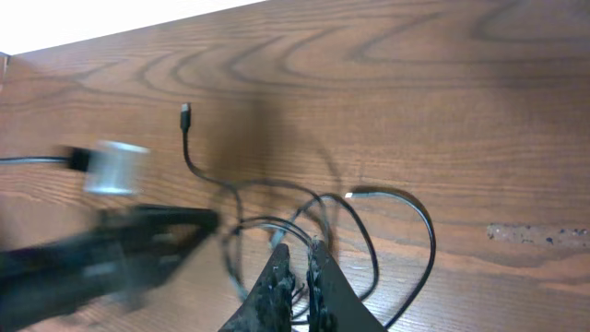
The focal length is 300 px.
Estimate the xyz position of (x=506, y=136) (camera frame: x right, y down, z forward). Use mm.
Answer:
(215, -29, 298)

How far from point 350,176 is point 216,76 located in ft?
0.88

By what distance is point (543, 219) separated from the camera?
10.83 inches

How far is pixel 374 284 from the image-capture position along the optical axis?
326mm

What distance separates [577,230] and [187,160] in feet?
1.53

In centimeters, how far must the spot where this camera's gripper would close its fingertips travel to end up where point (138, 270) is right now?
19.1

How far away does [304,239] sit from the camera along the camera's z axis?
367mm

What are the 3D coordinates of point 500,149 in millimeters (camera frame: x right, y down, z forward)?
(209, -15, 298)

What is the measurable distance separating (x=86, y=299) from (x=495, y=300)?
354mm

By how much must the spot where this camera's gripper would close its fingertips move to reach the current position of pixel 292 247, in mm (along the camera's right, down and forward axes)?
(1, 68, 276)

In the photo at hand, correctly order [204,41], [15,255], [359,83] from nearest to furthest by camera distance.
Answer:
[15,255], [359,83], [204,41]

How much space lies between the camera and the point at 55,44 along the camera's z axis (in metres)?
0.69

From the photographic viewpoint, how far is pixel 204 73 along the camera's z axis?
1.573 ft

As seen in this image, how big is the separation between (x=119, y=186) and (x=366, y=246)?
254 mm

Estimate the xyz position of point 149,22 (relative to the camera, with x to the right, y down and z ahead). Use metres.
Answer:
(-0.262, -0.261, 0.546)

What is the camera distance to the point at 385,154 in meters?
0.34

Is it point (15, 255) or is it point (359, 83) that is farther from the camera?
point (359, 83)

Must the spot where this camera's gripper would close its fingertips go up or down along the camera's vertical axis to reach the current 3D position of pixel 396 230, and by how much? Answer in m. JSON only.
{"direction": "down", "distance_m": 0.037}

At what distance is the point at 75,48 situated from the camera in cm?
64.9

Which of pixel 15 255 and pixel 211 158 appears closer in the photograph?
pixel 15 255

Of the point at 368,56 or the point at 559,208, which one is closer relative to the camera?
the point at 559,208

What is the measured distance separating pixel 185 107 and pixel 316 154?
0.794 ft

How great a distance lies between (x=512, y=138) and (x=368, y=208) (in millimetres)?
160

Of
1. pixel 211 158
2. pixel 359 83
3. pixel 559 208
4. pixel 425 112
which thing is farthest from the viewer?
pixel 211 158

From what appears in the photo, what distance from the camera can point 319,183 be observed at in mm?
371

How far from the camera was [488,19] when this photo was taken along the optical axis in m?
0.32

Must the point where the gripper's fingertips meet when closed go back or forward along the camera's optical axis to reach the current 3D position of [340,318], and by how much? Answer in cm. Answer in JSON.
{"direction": "back", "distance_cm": 3.9}
